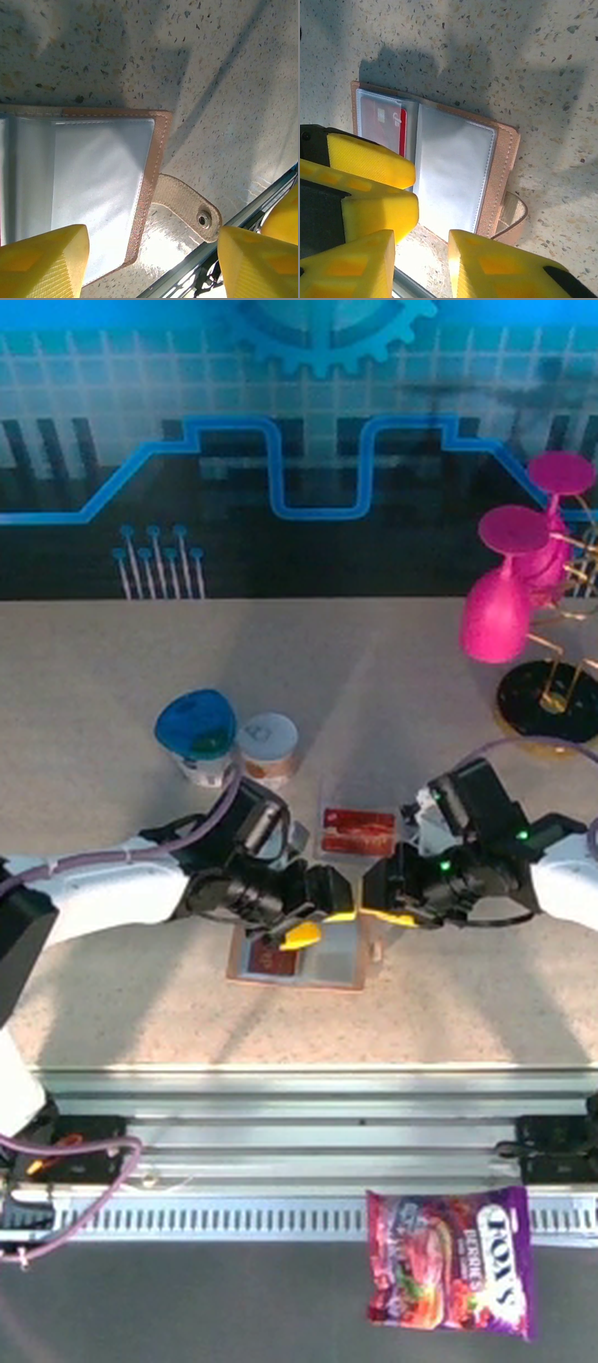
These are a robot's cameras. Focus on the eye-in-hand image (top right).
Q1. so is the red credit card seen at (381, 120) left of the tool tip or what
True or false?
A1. true

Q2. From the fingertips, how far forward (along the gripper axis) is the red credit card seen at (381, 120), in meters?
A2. about 0.116 meters

